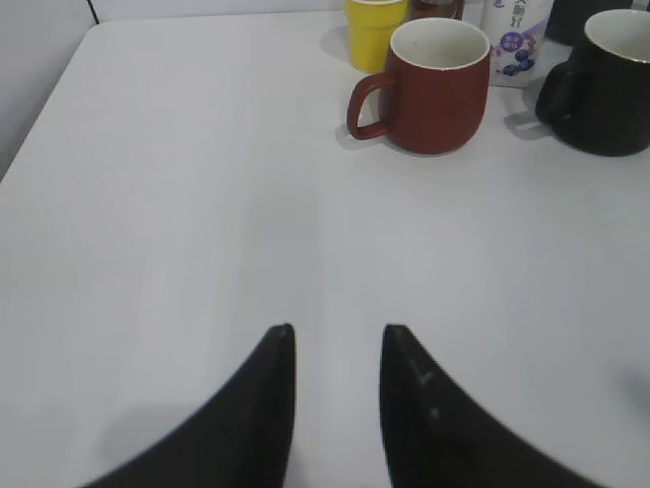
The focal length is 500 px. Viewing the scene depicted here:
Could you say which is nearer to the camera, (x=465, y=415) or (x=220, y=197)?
(x=465, y=415)

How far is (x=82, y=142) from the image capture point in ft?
1.49

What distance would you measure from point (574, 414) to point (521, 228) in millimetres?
137

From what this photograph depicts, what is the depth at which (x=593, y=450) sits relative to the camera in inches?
10.48

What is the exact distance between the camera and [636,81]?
0.37 m

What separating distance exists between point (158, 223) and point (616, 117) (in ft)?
1.20

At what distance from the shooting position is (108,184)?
0.42 meters

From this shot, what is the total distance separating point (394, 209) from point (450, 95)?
9.9 cm

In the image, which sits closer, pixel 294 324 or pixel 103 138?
pixel 294 324

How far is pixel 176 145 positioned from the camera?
44.7cm

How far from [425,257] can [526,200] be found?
10.1 centimetres

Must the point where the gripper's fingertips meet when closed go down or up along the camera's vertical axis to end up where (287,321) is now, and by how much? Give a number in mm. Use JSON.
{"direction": "down", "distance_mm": 26}

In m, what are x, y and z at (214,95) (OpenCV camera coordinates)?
(-0.109, -0.131, 0.498)

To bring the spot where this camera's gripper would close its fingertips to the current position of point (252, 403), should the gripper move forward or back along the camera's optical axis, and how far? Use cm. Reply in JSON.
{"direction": "back", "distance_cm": 3.8}

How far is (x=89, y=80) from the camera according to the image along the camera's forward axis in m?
0.52

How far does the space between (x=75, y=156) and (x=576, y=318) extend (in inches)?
16.35

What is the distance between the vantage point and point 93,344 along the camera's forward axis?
319mm

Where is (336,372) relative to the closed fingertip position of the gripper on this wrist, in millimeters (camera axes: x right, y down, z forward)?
(4, 52, 180)

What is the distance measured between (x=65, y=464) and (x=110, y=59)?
425mm

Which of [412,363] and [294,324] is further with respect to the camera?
[294,324]

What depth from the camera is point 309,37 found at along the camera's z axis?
0.57 m

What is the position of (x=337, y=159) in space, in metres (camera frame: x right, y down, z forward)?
(0.011, -0.059, 0.429)

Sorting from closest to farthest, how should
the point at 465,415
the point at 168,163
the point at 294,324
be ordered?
the point at 465,415, the point at 294,324, the point at 168,163

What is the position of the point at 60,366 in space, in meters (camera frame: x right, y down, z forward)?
(-0.163, 0.085, 0.310)

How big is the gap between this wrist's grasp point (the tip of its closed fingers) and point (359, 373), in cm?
18.7

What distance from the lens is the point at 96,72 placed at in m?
0.53

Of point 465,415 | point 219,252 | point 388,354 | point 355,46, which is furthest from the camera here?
point 355,46
